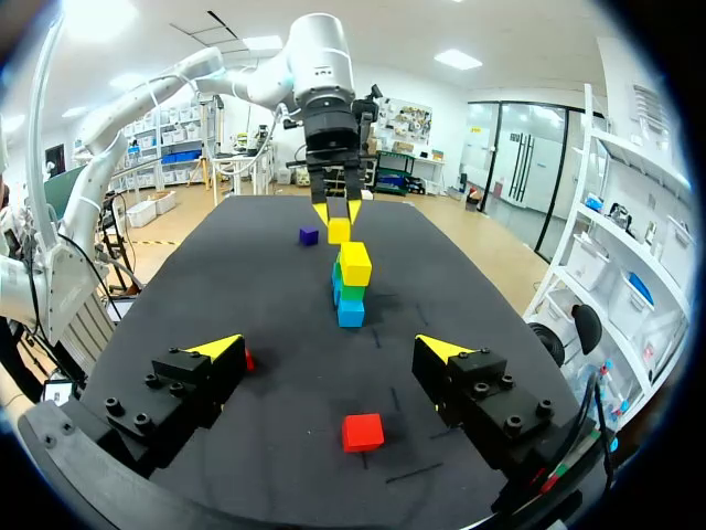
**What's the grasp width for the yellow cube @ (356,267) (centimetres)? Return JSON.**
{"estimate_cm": 3.5}

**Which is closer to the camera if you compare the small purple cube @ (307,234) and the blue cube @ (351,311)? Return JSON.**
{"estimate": "blue cube"}

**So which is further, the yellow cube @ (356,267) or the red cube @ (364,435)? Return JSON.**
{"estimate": "yellow cube"}

